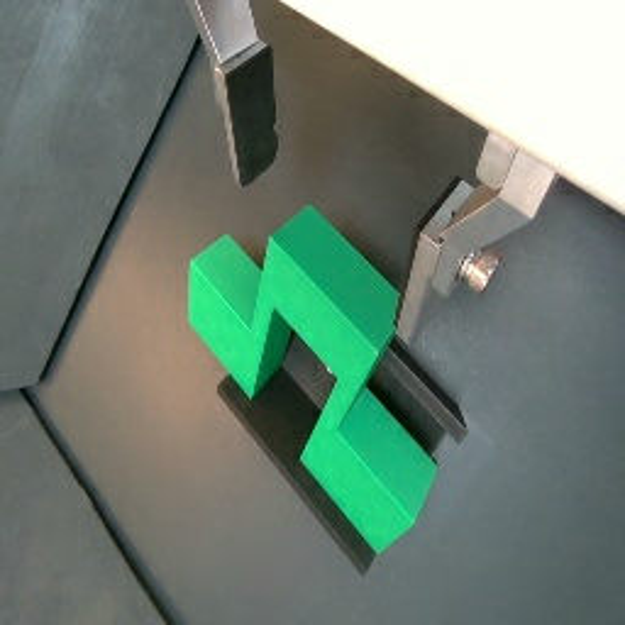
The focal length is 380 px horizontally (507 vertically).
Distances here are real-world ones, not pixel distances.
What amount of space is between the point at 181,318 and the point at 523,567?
0.843ft

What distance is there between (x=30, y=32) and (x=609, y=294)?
376mm

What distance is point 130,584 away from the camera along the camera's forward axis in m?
0.291

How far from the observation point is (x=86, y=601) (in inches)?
11.05

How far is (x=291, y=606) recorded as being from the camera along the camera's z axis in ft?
0.864

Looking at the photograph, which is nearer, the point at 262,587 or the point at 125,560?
the point at 262,587

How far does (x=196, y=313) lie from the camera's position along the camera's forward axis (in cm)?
24.2

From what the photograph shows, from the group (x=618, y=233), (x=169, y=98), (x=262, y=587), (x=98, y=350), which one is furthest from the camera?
(x=98, y=350)

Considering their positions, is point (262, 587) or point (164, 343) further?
point (164, 343)

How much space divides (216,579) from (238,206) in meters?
0.208

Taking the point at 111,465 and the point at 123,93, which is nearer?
the point at 123,93

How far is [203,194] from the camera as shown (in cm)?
28.5

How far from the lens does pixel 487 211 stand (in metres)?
0.092

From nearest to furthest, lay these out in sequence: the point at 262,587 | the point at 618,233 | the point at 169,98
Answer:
the point at 618,233 → the point at 262,587 → the point at 169,98

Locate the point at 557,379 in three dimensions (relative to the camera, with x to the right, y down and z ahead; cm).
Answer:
(14.3, 2.9, 21.5)

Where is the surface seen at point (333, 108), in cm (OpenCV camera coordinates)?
(1.8, -10.3, 25.6)

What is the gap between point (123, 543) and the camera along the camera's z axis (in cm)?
30.8

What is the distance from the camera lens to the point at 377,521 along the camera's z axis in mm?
202

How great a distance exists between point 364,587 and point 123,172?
28.5 cm

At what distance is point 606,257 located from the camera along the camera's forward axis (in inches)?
8.19

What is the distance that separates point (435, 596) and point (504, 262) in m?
0.159

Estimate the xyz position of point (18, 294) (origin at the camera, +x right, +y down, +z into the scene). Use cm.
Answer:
(-22.8, -1.0, 29.9)

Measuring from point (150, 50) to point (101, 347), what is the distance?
0.179 m
